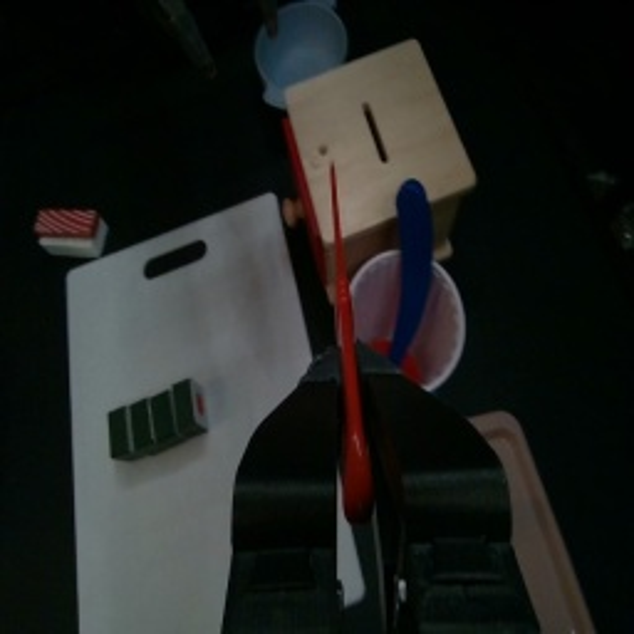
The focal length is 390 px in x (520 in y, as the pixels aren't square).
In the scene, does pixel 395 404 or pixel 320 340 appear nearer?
pixel 395 404

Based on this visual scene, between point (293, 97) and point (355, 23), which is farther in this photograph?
point (355, 23)

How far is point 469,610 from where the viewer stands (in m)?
0.064

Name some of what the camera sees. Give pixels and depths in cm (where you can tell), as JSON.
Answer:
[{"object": "blue utensil", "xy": [414, 236], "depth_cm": 31.2}, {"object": "knife", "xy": [347, 343]}]

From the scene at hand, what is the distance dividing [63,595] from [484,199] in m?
0.568

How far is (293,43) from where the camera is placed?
0.540m

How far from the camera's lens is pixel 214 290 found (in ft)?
1.538

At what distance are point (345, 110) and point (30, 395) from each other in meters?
0.423

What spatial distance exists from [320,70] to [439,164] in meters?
0.253

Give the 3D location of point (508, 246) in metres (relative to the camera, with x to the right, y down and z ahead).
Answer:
(0.230, -0.062, 0.469)

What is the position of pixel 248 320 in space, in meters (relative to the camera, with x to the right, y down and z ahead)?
(-0.082, 0.005, 0.455)

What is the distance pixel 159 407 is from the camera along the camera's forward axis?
39.0cm

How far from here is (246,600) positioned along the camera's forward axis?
0.217ft

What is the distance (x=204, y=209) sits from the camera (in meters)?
0.507

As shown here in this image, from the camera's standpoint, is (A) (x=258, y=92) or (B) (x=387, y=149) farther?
(A) (x=258, y=92)

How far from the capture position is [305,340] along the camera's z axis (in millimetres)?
443

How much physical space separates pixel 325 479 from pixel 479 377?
1.277 feet

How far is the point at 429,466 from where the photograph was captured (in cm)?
7.4
